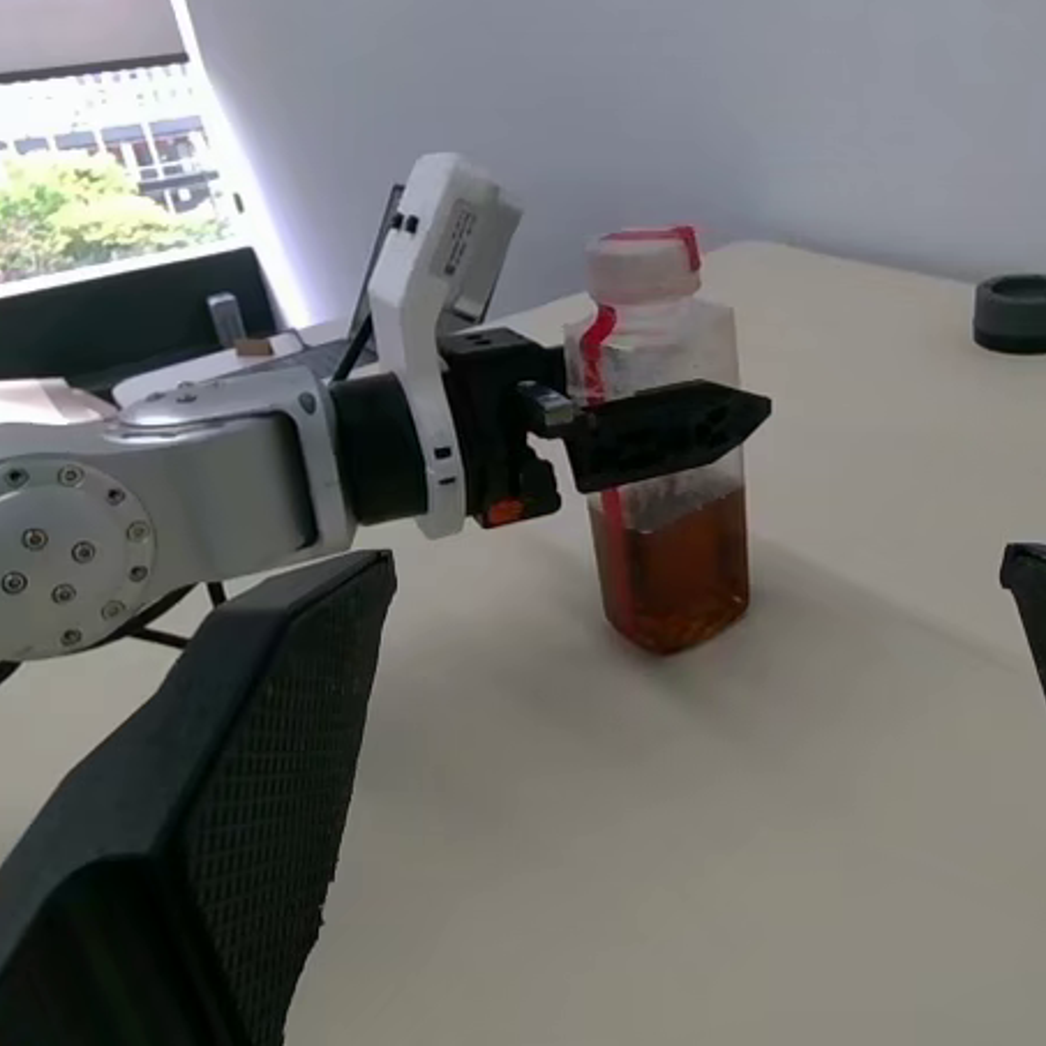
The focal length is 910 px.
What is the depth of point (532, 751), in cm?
33.0
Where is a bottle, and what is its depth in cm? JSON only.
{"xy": [670, 532], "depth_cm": 34.0}
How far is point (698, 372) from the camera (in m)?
0.315
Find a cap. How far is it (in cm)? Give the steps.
Position in the image: (638, 266)
Edges: (590, 271), (700, 260)
Size in pixels = sqrt((700 - 590)^2 + (271 - 260)^2) = 111 px
Actual size ≈ 3.8 cm
Distance from the camera = focal length * actual size / size in pixels = 910 * 3.8 / 111 = 31.2 cm
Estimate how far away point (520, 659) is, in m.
0.378
